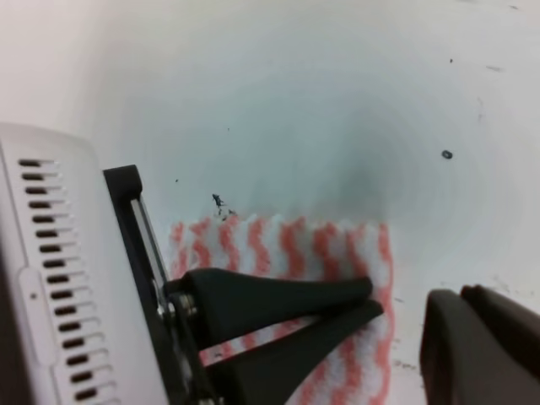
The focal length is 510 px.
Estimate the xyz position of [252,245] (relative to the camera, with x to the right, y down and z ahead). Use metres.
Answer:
(-0.003, 0.012, 0.220)

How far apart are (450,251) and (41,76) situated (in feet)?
0.700

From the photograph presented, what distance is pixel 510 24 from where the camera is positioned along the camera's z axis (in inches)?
7.31

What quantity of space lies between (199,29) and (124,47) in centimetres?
4.1

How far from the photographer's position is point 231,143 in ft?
0.756

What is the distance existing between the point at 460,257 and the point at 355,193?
0.153ft

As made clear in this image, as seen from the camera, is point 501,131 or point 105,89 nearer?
point 501,131

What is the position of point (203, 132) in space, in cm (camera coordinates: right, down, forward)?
(-2.6, -3.9, 23.5)

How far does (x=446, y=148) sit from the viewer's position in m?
0.197

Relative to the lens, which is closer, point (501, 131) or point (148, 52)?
point (501, 131)

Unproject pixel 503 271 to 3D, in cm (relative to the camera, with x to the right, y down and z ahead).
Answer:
(8.9, 2.0, 18.9)

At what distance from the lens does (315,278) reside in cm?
21.0

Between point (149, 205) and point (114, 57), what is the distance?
0.241 feet

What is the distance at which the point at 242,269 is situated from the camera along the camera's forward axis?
221mm

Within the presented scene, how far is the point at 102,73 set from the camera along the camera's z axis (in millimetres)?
252

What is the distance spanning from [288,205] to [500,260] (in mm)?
84

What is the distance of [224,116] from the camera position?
0.760ft

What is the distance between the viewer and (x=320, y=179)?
0.216 meters

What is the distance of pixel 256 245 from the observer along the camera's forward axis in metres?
0.219

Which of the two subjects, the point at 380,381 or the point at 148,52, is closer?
the point at 380,381

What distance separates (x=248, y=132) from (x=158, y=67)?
2.18 inches
